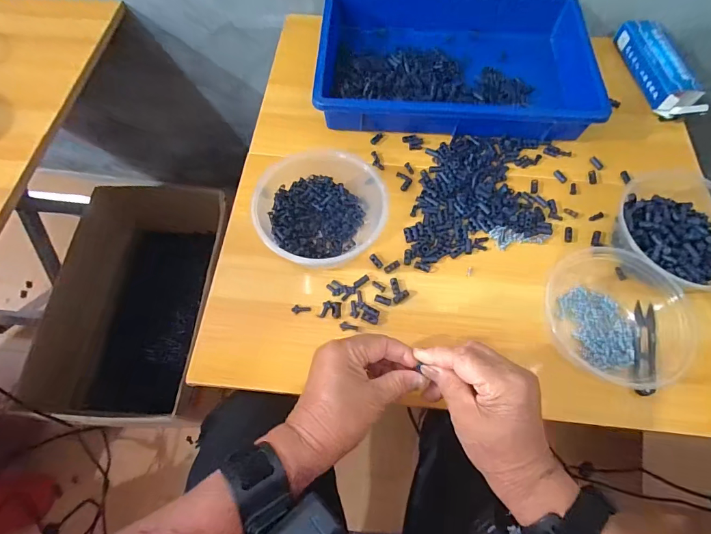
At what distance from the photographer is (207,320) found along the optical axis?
42.7 centimetres

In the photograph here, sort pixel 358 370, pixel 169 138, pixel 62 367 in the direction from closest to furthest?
pixel 358 370, pixel 62 367, pixel 169 138

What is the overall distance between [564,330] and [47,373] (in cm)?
91.2

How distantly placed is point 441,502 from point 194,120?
3.718 feet

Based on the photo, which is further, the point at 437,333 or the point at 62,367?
the point at 62,367

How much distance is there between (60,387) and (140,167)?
628mm

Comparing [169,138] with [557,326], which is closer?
[557,326]

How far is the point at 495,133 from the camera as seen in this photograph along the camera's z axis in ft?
1.745

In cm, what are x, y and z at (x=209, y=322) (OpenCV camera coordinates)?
(-15.9, 6.1, 42.8)

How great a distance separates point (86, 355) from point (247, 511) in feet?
2.611

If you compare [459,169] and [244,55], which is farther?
[244,55]

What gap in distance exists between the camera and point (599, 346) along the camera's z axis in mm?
408

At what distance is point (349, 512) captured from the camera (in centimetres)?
79.5

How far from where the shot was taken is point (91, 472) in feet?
2.585

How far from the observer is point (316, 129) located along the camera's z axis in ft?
1.910

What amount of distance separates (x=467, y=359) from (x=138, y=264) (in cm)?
93.3

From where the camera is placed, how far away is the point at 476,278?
1.460ft

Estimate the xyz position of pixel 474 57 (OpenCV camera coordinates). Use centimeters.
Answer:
(17.9, -31.5, 59.1)

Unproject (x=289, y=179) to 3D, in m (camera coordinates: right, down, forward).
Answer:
(-0.078, -0.103, 0.464)

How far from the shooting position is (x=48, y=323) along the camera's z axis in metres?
0.747

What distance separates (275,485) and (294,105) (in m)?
0.496

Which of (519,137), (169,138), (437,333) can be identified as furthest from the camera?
(169,138)

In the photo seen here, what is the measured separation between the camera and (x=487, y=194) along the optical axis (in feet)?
1.597
